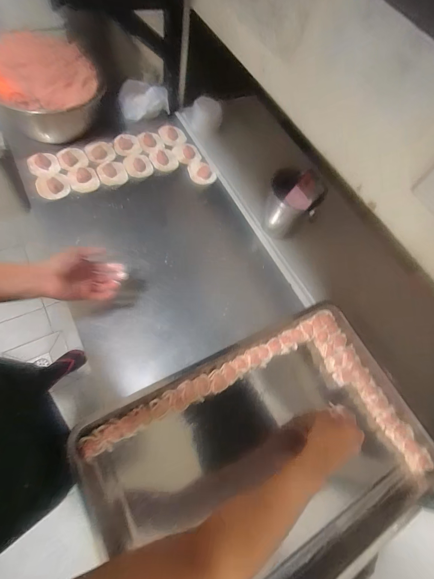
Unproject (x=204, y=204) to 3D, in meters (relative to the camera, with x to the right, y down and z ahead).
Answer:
(-0.034, -0.233, 0.801)

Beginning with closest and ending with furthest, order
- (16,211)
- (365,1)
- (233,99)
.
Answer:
(365,1) < (233,99) < (16,211)

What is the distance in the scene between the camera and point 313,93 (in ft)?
1.89

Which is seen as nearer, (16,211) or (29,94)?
(29,94)

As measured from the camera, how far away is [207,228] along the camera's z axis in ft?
2.51

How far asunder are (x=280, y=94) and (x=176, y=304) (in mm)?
498

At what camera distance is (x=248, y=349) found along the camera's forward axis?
1.945 feet

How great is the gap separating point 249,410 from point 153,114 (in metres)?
0.97

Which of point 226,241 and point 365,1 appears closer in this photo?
point 365,1

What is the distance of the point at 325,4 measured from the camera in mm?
440

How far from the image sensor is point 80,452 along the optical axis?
1.534ft

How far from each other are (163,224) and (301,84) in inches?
16.69

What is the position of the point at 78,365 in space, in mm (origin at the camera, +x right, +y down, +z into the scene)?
(-606, 332, 1286)

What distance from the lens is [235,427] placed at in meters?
0.92

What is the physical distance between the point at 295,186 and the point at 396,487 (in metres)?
0.67

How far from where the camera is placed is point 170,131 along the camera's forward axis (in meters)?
0.90

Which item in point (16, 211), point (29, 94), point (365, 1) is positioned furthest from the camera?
point (16, 211)

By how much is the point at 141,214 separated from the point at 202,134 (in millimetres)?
389

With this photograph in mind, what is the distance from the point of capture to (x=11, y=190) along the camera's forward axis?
141.9 centimetres

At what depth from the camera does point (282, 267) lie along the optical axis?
72.8cm

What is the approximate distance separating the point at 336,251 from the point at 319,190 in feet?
0.63

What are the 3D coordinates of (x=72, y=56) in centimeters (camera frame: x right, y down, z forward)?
(-36.1, -58.2, 73.5)

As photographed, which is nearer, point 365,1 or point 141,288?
point 365,1
